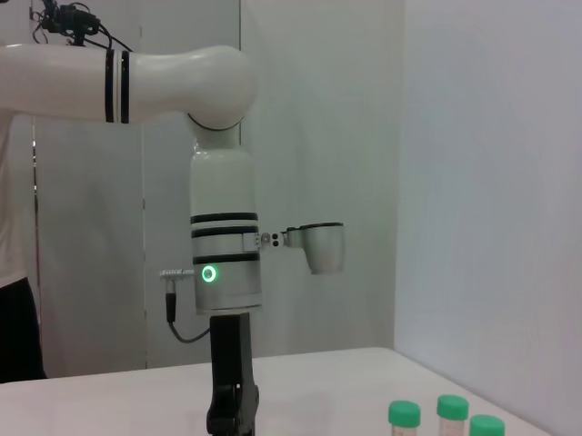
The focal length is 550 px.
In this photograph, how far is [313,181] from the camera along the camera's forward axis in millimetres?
1308

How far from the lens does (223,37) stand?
1686mm

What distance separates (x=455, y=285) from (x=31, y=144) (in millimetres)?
1360

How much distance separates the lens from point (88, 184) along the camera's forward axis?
1712mm

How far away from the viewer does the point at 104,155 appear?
171.7 centimetres

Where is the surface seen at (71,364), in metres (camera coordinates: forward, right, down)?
(1.788, -0.726, 0.469)

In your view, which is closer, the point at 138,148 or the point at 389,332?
the point at 389,332

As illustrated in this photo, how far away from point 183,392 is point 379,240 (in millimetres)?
474

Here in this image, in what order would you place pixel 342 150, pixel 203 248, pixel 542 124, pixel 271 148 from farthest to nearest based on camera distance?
pixel 271 148 > pixel 342 150 > pixel 542 124 > pixel 203 248

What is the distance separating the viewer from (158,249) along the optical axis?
5.930 feet

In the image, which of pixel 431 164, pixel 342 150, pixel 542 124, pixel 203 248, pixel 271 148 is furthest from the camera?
pixel 271 148

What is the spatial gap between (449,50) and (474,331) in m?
0.404

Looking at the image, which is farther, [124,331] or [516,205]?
[124,331]

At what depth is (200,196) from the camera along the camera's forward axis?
48.6 centimetres

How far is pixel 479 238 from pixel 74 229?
133.5 centimetres

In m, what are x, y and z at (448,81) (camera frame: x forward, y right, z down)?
(0.806, 0.220, -0.201)

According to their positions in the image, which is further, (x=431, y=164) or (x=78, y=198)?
(x=78, y=198)

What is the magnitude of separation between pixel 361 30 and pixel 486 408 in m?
0.727

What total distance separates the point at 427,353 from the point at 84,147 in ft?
4.124

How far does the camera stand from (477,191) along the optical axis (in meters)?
0.769

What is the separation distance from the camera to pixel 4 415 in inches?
26.80

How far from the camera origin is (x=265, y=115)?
1.566 m

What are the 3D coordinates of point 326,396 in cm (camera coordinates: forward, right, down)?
(76.6, 4.1, 24.6)
